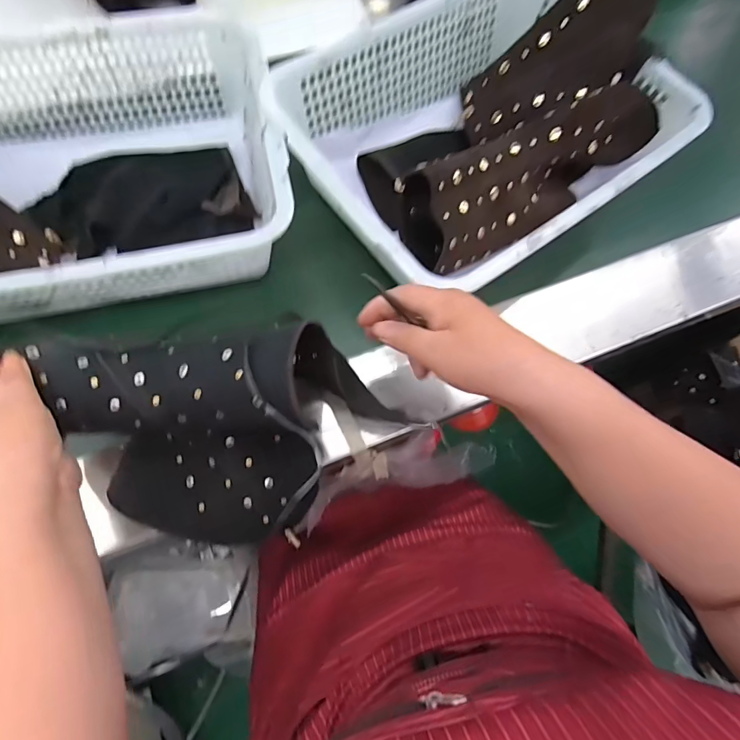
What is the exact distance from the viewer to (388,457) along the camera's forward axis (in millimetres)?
438

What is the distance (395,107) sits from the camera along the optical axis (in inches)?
20.97

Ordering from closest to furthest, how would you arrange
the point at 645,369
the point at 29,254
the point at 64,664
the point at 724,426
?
1. the point at 64,664
2. the point at 29,254
3. the point at 724,426
4. the point at 645,369

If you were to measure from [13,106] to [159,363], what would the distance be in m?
0.400

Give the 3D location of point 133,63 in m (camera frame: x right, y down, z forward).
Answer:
(-0.257, -0.334, 0.472)

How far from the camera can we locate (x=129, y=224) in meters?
0.465

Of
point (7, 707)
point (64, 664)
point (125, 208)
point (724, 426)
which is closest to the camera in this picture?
point (7, 707)

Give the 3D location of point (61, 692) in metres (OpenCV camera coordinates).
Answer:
(-0.162, 0.169, 0.227)

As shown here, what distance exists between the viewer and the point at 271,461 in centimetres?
37.3

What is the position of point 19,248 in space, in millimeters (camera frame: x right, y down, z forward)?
(-328, -113, 406)

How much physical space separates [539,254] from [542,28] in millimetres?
249

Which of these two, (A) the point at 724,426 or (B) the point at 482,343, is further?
(A) the point at 724,426

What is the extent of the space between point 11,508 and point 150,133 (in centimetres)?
46.8

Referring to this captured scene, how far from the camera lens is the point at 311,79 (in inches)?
17.62

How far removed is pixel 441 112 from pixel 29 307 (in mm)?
519

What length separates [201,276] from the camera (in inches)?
17.22

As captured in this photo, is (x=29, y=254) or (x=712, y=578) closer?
(x=712, y=578)

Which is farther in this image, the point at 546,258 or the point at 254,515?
the point at 546,258

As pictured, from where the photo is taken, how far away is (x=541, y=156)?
46.1 cm

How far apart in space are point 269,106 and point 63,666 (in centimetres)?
45.4

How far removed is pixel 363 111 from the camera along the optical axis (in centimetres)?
50.9

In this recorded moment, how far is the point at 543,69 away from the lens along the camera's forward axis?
49.3 cm

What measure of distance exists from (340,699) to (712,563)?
26.8cm
